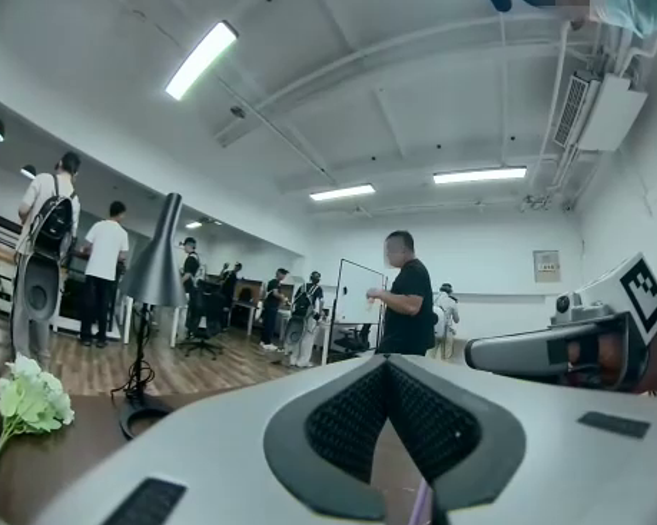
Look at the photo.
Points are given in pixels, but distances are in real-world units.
Operator: I'm wondering how far the point at <561, 212> is from the point at <275, 149>.
Robot: Taking depth into account, the point at <275, 149> and the point at <561, 212> are 5.35 meters apart.
Operator: Can you tell how far the point at <305, 344> is from the camera?
Robot: The point at <305, 344> lies at roughly 3.32 meters from the camera.
Operator: Can you tell how far the point at <295, 142> is from the camera?
Robot: The camera sees the point at <295, 142> at a depth of 3.43 meters.
Operator: Seen from the camera, which is farther off, the point at <239, 208> or the point at <288, 110>?
Robot: Of the point at <239, 208> and the point at <288, 110>, the more distant from the viewpoint is the point at <239, 208>.
